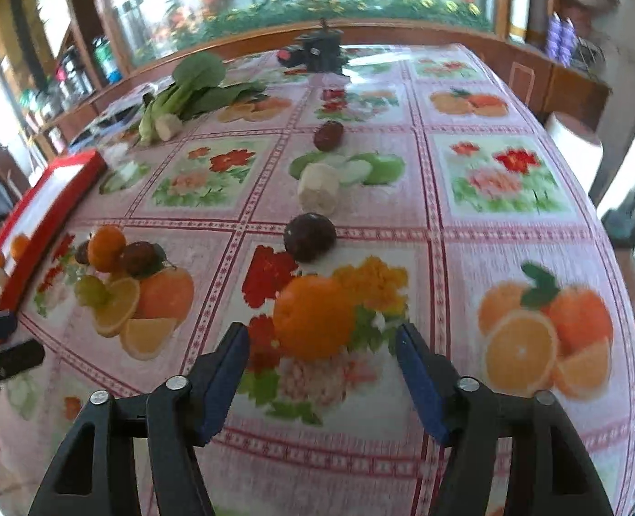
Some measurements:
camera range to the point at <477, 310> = 12.1 centimeters.
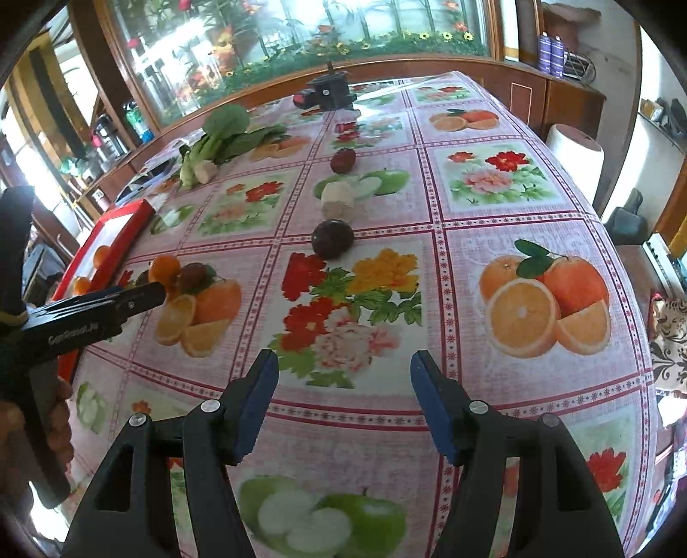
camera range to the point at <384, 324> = 14.3 centimeters.
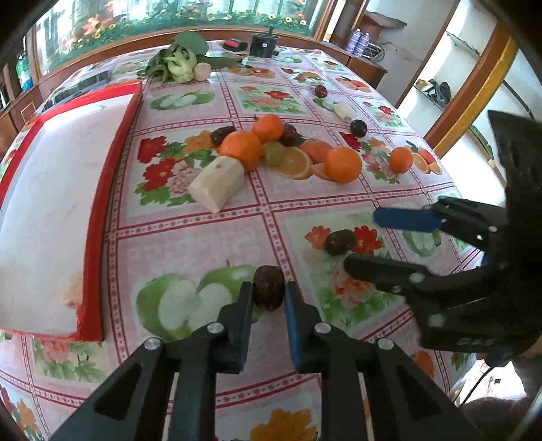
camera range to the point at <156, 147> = 16.9 centimeters.
